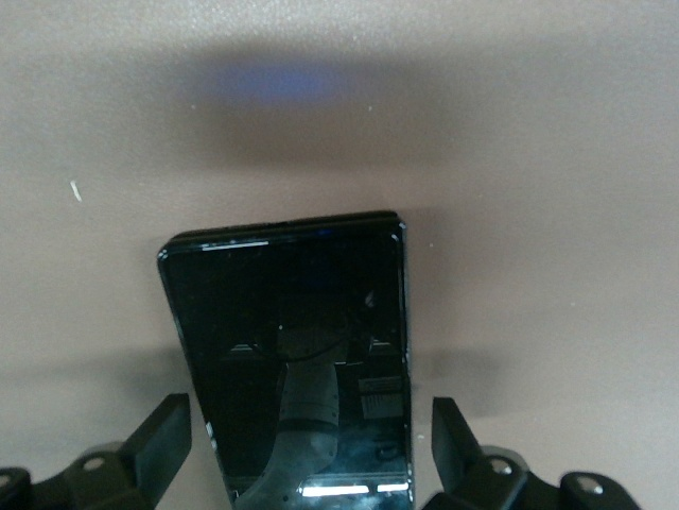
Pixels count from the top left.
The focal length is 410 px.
Determine the distance from pixel 512,88 to pixel 524,357.
(1) 9.4 centimeters
(2) 15.6 centimeters
(3) 5.6 centimeters
(4) 3.4 centimeters
-> (1) 9.4 centimeters
Out of pixel 524,357 and pixel 248,242, which is closer in?
(1) pixel 248,242
(2) pixel 524,357
-> (1) pixel 248,242
Compute the norm of the vector from pixel 90,289 to pixel 53,24.
(1) 7.4 centimeters
(2) 14.2 centimeters
-> (1) 7.4 centimeters
